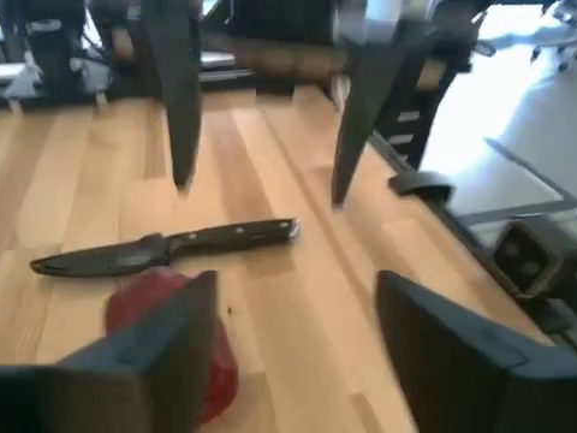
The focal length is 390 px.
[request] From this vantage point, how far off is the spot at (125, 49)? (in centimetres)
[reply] approx. 19.8 centimetres
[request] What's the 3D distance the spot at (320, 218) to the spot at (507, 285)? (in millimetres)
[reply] approx. 150 millimetres
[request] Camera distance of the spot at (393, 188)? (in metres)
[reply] approx. 0.385 metres
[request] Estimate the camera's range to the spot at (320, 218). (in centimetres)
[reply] approx. 34.6 centimetres
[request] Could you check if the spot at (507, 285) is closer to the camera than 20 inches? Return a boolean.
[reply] true
